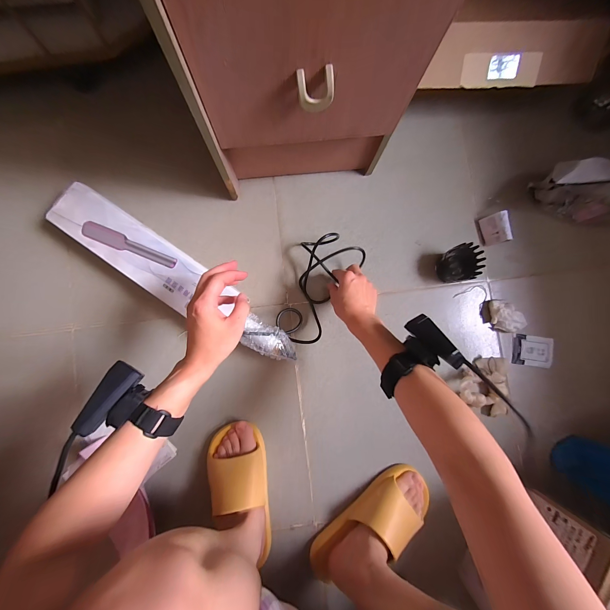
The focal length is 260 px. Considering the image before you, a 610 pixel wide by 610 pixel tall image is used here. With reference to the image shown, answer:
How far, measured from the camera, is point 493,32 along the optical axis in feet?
1.417

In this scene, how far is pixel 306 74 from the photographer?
0.944ft

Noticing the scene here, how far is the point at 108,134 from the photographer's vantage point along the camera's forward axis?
586 mm

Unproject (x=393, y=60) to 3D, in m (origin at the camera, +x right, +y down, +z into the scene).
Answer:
(0.095, -0.264, 0.285)

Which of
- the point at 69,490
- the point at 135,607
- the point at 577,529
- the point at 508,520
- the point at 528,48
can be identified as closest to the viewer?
the point at 135,607

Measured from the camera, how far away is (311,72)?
0.286m

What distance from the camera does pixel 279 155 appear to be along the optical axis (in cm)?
49.2

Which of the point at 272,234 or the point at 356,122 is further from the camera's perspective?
the point at 272,234

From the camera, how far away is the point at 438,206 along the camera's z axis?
54.0 cm

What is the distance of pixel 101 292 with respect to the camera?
0.491 m

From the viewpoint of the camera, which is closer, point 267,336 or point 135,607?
point 135,607

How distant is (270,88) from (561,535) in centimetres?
69.8

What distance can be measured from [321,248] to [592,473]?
0.614 m

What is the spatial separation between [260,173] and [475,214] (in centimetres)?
43.4

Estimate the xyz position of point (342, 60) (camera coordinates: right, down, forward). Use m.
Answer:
(0.039, -0.258, 0.279)

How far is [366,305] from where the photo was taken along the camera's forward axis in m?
0.400

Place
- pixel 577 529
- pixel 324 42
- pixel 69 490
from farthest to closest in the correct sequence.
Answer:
pixel 577 529 → pixel 324 42 → pixel 69 490

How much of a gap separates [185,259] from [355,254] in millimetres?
312

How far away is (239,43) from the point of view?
249mm

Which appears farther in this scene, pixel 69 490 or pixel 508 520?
pixel 69 490

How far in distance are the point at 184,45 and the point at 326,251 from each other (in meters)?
0.341

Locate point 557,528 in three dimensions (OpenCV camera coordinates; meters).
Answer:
(0.364, 0.322, 0.381)

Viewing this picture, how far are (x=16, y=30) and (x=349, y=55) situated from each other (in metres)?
0.572
